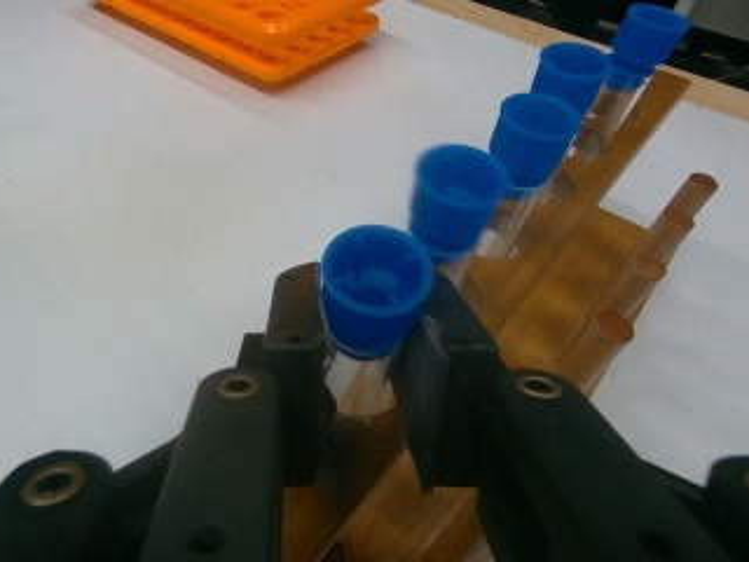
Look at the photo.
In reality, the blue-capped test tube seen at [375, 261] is 15 mm wide.
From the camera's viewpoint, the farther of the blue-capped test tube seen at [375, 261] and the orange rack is the orange rack.
